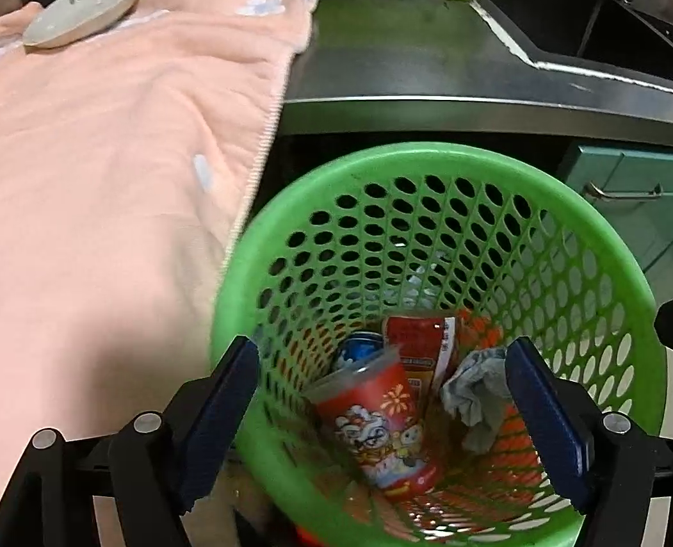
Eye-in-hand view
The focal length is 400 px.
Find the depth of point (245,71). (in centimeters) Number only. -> 24.8
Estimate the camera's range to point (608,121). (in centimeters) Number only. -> 26.8
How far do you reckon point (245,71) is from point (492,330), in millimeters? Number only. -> 324
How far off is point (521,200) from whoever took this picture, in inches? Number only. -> 10.9
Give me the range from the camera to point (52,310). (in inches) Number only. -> 6.1
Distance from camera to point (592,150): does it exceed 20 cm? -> yep
